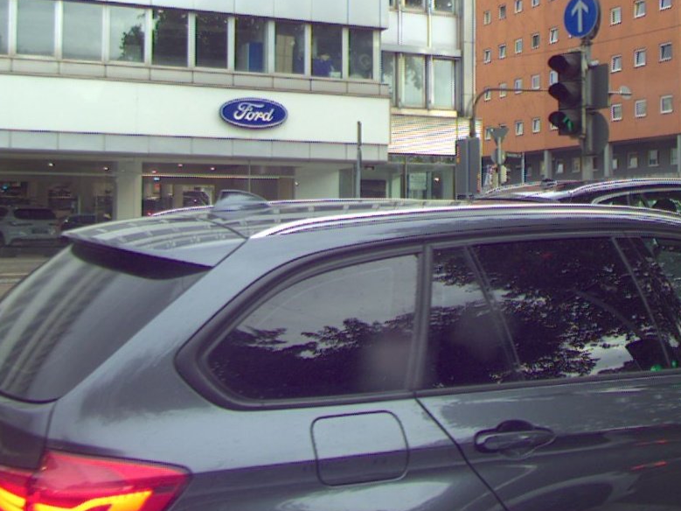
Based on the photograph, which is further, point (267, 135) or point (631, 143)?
point (631, 143)

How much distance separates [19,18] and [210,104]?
6.59 meters

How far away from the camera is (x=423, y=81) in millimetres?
32094

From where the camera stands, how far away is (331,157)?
27.3 metres

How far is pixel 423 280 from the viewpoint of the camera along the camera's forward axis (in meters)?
3.52

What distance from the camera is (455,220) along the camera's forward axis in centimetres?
242

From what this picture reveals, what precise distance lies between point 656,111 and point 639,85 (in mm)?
2926

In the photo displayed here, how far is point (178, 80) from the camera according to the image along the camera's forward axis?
80.2ft

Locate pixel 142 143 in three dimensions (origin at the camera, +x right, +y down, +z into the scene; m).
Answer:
(-5.62, -3.07, 24.21)

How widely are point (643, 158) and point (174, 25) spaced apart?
54613mm

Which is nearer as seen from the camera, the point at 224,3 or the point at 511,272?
the point at 511,272

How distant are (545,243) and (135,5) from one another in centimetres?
2461

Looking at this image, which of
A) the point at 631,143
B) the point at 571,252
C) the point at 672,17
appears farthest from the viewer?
the point at 631,143

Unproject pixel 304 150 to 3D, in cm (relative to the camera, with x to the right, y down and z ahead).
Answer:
(-110, -311, 2620)

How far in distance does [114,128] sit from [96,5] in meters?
4.83

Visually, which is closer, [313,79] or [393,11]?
[313,79]

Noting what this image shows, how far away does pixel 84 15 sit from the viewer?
2539 cm

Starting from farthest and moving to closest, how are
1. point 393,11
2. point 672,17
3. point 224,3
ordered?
point 672,17
point 393,11
point 224,3

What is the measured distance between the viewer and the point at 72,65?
23.3 metres

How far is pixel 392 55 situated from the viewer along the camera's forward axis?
31.5 m

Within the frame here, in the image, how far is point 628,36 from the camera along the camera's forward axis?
230 ft

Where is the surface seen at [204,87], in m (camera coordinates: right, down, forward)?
(-3.98, -4.71, 24.79)

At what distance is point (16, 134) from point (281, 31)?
8.38 metres
